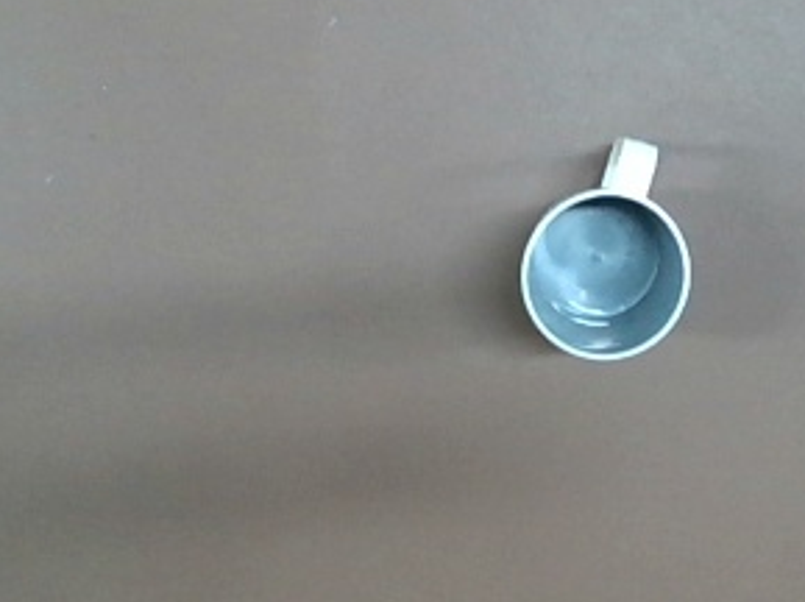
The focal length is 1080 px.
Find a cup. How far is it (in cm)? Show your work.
Position in the image: (608, 263)
Edges: (544, 335), (664, 215)
Size in the image = sqrt((664 - 544)^2 + (335 - 215)^2) = 170 px
Real size ≈ 9.3 cm
Depth = focal length * real size / size in the image = 1080 * 9.3 / 170 = 59.1 cm
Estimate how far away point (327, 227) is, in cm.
61.5
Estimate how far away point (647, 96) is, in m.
0.599
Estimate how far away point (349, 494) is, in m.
0.642
